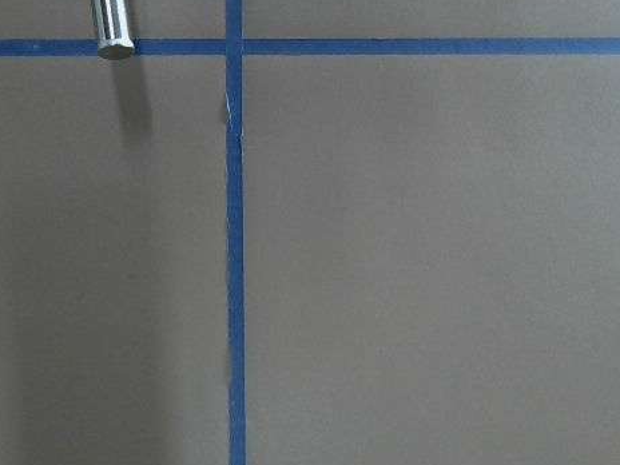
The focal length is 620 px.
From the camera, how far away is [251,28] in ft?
1.21

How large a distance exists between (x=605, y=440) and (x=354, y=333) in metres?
0.17

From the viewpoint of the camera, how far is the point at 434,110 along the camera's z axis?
0.38 metres

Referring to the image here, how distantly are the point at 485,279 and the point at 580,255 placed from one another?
6.1 centimetres

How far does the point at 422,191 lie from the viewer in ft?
1.23

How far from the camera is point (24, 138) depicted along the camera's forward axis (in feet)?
1.18

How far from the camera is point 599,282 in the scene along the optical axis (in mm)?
384

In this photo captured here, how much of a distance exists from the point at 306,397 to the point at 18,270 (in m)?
0.19

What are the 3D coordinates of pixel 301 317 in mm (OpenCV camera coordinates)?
(-5, 51, 372)

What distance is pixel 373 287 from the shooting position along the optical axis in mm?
375

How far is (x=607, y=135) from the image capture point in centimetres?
38.3

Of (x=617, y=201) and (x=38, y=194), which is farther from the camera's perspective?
(x=617, y=201)

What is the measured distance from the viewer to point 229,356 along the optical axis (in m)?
0.37

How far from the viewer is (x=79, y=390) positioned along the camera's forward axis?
1.196 feet

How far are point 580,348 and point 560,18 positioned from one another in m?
0.20

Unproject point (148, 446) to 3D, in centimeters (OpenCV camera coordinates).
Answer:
(-9.6, 12.7, 36.8)

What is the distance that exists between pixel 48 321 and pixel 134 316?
0.05 meters

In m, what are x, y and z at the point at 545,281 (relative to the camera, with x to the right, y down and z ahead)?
(0.144, 0.030, 0.382)

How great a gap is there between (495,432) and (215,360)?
175mm
